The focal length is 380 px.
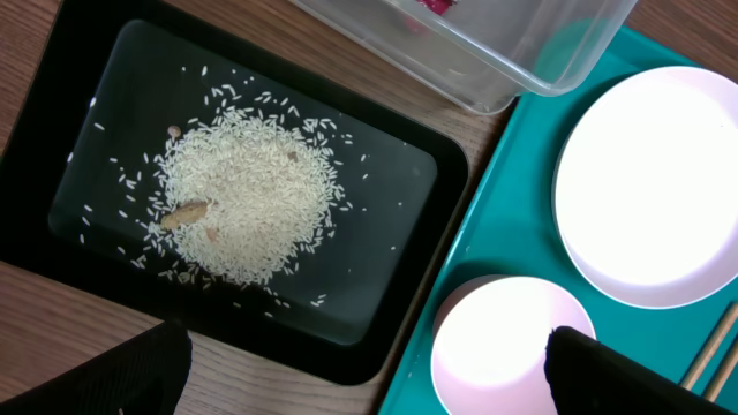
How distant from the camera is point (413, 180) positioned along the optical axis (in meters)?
0.288

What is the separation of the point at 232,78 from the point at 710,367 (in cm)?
46.6

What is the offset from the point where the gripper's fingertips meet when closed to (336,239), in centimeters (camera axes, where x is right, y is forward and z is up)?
(-2.5, 19.1, 1.0)

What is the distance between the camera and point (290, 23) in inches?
10.58

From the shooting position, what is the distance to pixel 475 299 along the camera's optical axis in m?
0.290

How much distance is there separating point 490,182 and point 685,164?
0.541ft

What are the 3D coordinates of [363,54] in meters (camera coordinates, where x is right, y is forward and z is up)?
(-0.005, 0.277, 0.114)

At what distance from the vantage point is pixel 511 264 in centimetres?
30.2

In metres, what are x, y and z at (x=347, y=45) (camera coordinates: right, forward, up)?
(-0.017, 0.275, 0.120)

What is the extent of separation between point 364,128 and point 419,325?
156mm

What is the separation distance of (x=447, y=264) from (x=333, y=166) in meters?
0.115

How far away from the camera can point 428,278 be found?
0.962 ft

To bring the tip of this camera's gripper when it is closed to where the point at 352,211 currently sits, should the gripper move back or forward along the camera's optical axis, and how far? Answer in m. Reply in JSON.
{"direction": "forward", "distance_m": 0.191}

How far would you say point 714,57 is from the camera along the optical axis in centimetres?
30.3

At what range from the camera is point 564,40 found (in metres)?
0.244

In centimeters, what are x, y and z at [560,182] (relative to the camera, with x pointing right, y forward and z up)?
(14.6, 28.6, 2.0)

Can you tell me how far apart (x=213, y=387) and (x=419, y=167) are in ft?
0.773

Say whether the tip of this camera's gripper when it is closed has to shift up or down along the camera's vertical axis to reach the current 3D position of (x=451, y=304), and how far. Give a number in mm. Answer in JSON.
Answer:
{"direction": "down", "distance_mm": 36}

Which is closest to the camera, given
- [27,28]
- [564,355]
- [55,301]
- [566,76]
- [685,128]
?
[564,355]

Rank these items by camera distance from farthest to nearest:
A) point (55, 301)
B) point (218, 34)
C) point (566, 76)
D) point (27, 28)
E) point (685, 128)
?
point (685, 128), point (55, 301), point (27, 28), point (218, 34), point (566, 76)

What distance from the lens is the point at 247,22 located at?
266mm

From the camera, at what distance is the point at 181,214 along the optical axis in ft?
0.872

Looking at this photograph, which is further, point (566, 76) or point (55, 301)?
point (55, 301)

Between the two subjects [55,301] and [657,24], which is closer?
[55,301]

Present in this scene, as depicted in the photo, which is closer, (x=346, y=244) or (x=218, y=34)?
(x=218, y=34)

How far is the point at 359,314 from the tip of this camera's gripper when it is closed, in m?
0.206

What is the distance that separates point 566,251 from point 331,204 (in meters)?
0.181
